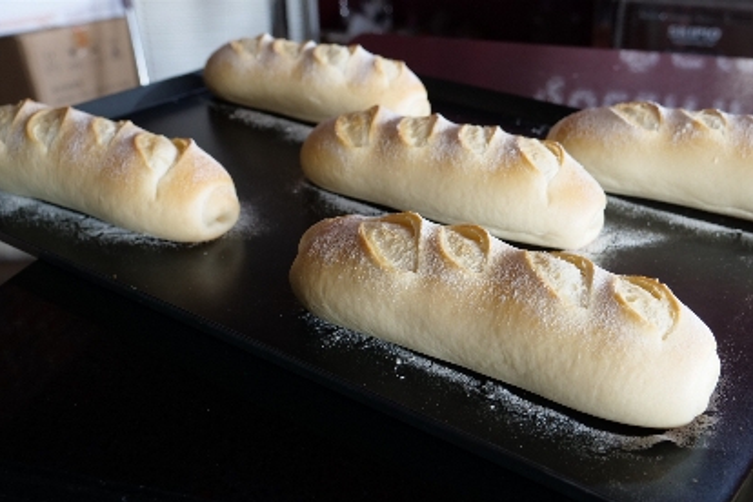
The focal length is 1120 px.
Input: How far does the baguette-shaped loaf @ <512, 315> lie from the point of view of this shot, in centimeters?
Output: 57.5 cm
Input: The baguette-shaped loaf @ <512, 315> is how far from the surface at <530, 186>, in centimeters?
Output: 15.2 cm
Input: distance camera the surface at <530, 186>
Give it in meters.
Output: 0.705 m
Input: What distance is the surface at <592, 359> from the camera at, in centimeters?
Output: 55.5 cm
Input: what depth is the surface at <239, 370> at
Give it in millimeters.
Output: 607 mm
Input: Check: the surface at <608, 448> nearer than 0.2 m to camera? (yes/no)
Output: No
